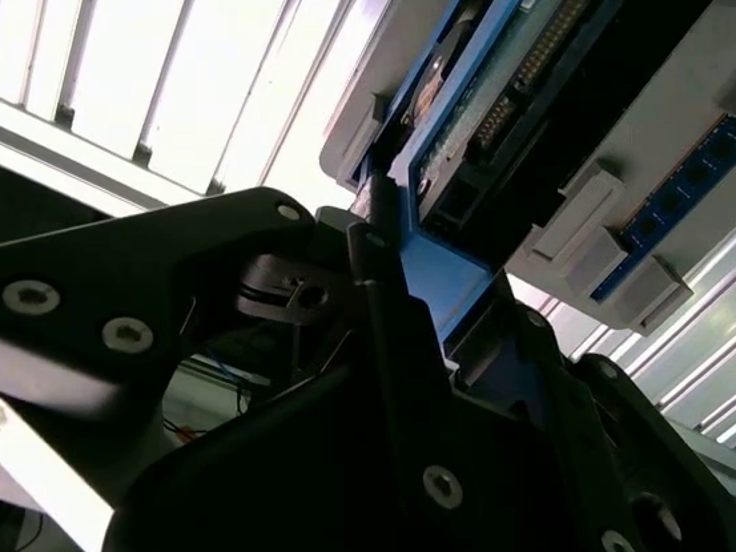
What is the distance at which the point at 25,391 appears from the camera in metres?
0.07

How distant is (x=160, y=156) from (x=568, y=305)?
0.793ft

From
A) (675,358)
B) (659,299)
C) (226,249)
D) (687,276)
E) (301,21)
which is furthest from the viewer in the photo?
(675,358)

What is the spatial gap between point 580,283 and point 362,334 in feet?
0.71

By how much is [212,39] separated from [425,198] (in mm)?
165

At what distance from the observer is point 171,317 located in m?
0.07

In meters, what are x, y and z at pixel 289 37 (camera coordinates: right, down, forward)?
(-0.036, -0.108, 0.238)

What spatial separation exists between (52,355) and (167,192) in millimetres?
237

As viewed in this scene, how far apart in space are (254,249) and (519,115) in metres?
0.06

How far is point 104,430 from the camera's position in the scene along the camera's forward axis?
0.224ft

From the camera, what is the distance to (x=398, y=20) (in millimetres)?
225

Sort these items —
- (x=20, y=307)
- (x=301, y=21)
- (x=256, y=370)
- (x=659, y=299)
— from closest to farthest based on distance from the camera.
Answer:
(x=20, y=307)
(x=301, y=21)
(x=659, y=299)
(x=256, y=370)

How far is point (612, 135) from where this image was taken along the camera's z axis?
24.5 cm

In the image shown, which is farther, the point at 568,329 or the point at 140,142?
the point at 568,329

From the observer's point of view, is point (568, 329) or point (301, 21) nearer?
point (301, 21)

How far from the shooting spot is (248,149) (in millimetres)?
268

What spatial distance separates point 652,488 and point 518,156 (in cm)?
7.1

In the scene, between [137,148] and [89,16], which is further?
[137,148]

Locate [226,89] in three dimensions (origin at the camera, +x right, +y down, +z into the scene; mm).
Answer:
(-67, -89, 252)

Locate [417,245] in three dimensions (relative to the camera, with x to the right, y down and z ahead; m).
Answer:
(0.012, -0.007, 0.123)

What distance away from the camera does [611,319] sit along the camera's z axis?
0.987 ft

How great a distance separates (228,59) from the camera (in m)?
0.24

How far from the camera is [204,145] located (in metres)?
0.27
